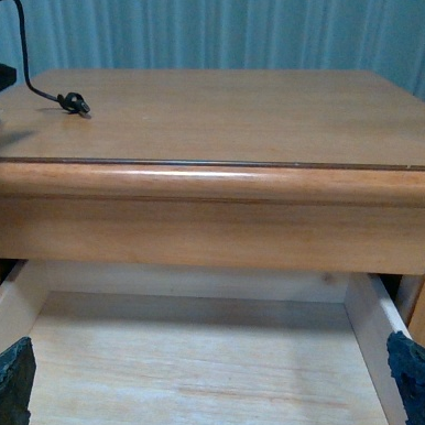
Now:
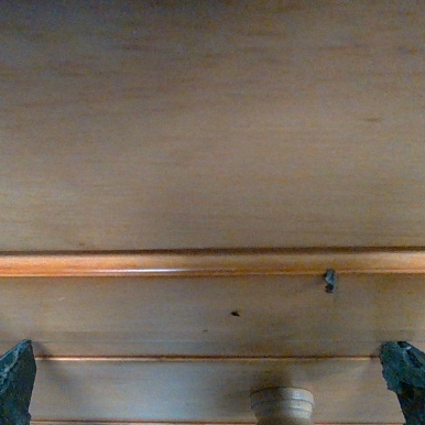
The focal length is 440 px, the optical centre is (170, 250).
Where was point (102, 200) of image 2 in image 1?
[144, 250]
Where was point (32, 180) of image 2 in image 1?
[133, 245]
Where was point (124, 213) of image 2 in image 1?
[148, 253]
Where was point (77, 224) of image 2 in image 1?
[139, 254]
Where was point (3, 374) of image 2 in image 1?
on the gripper
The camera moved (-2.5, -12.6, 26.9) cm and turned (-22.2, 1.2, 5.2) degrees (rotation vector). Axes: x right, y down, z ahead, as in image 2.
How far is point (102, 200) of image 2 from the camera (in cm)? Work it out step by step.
Match in image 1: (144, 250)
Lens distortion: small
Corrected for the turn = (144, 250) rotated by (22.2, -1.2, -5.2) degrees = (124, 74)
Shift in y = 74 - 200 = -126 px
Pixels from centre = 74 - 250 = -176 px
Depth = (focal length · move down - pixels from centre · move ahead) / shift = (440 · (-12.6) - (-176) · 26.9) / (-126) = (-5544 - (-4734.4)) / (-126) = -809.6 / (-126) = 6.4 cm
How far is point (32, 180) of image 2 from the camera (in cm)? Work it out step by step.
Match in image 1: (133, 245)
Lens distortion: small
Corrected for the turn = (133, 245) rotated by (22.2, -1.2, -5.2) degrees = (112, 69)
Shift in y = 69 - 180 = -111 px
Pixels from centre = 69 - 250 = -181 px
Depth = (focal length · move down - pixels from centre · move ahead) / shift = (440 · (-12.6) - (-181) · 26.9) / (-111) = (-5544 - (-4868.9)) / (-111) = -675.1 / (-111) = 6.1 cm
